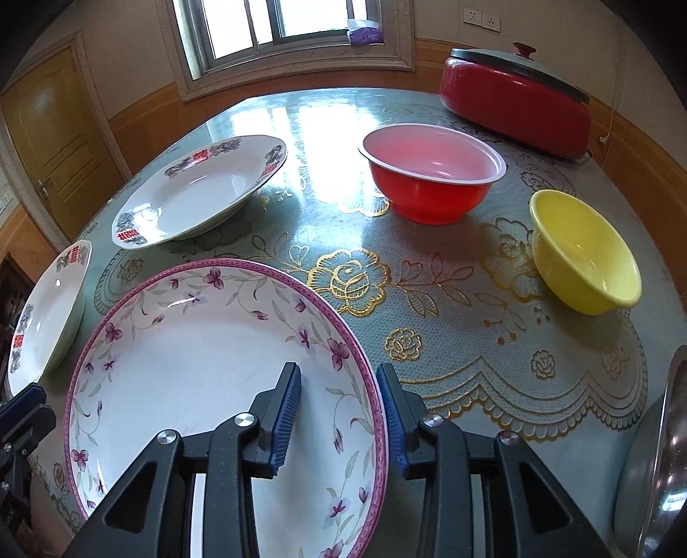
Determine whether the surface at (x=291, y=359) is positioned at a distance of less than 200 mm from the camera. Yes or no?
Yes
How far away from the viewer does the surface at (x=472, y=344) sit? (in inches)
5.5 in
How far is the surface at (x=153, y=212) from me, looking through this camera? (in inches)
9.2 in
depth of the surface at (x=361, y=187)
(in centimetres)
23.5 cm
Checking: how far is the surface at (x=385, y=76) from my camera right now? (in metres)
0.895 m
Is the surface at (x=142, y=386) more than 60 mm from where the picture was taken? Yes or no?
Yes
